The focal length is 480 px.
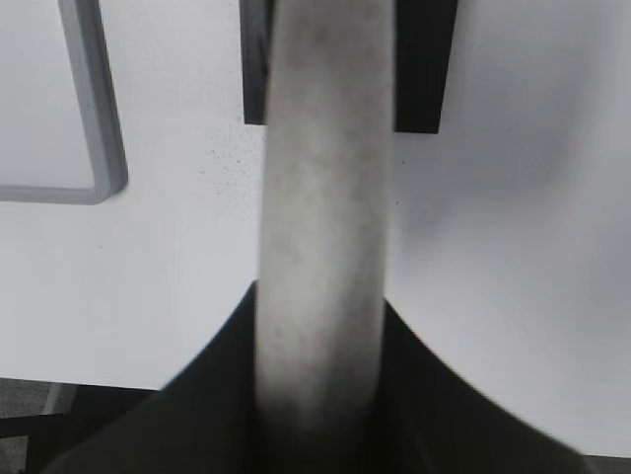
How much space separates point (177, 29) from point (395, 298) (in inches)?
5.97

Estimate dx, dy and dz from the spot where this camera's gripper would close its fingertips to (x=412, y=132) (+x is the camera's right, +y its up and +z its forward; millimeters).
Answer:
(39, 60, 72)

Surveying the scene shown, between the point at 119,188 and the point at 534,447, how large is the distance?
0.20 meters

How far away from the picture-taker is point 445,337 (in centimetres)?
24.4

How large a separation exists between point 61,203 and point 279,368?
18.0 centimetres

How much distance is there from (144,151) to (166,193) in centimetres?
2.0

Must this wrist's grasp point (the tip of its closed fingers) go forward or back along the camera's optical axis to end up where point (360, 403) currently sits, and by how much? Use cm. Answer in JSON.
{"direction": "back", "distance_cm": 4.3}

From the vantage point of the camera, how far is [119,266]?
23.7 centimetres

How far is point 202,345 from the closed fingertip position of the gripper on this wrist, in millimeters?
156

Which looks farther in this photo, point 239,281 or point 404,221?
point 239,281

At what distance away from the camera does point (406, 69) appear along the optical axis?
18.0 centimetres

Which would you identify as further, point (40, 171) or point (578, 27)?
point (40, 171)

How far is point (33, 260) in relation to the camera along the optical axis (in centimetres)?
24.0

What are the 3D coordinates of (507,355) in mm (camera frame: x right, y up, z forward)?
(96, -69, 247)

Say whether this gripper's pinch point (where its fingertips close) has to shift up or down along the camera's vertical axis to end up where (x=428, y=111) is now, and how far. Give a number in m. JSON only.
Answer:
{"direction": "up", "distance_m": 0.067}

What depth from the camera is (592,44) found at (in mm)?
175

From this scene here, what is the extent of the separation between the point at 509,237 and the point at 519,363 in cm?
7.7

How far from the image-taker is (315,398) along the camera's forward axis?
7.5cm

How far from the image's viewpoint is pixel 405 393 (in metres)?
0.07

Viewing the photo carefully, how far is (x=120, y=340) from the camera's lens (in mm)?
261

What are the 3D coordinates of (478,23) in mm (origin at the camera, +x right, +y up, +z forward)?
(58, 70, 174)

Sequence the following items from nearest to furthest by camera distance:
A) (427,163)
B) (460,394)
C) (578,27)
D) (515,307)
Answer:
(460,394), (578,27), (427,163), (515,307)

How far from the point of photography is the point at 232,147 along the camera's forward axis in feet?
0.67

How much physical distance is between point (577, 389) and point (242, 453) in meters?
0.24

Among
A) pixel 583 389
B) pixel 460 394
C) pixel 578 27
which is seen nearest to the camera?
pixel 460 394

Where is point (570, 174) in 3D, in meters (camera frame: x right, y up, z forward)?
(0.103, 0.018, 0.199)
